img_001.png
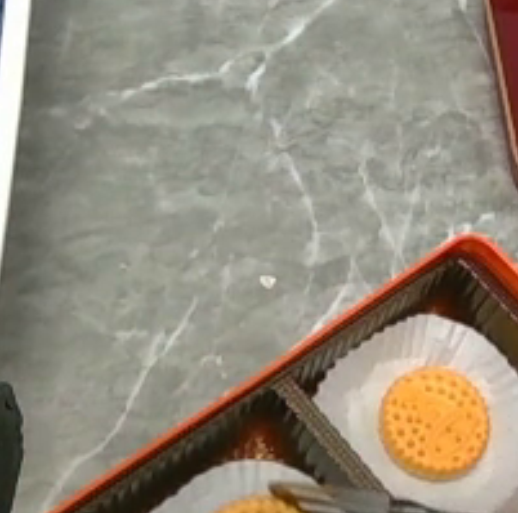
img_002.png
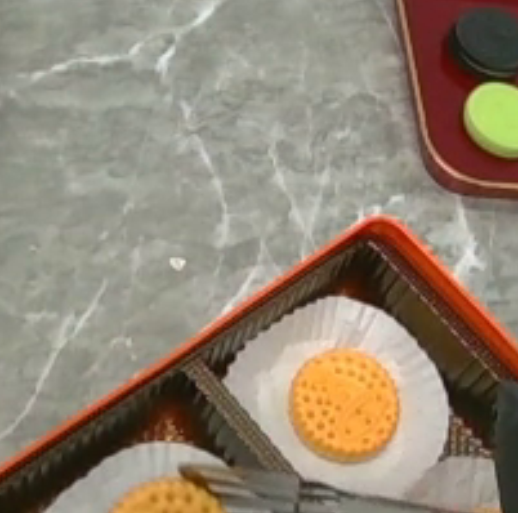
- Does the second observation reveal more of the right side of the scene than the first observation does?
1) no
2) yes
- 2) yes
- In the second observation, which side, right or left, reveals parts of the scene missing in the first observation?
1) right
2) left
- 1) right
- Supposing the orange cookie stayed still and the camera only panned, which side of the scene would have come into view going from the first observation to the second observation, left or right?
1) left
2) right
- 2) right
